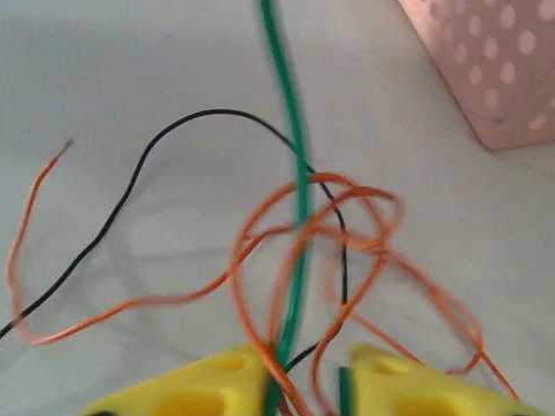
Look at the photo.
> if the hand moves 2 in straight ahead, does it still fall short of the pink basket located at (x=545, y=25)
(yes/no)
yes
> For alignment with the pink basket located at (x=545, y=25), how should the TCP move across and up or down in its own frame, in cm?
right by 8.1, up by 5.8
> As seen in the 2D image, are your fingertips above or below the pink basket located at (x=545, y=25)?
below
